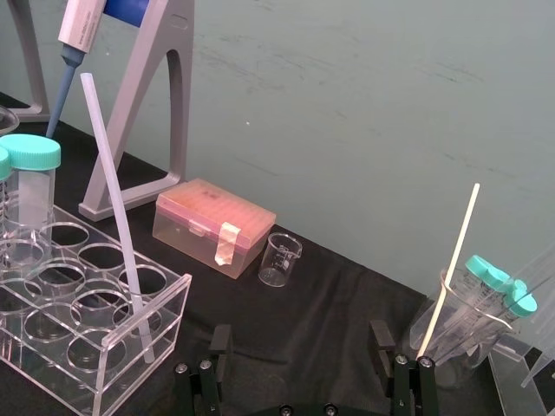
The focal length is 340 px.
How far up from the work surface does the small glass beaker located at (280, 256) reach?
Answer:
47 millimetres
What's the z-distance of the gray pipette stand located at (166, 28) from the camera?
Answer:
348 millimetres
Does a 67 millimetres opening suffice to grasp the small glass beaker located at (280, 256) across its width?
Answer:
Yes
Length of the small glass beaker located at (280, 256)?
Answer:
60 millimetres
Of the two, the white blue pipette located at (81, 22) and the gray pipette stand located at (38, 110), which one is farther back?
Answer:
The gray pipette stand
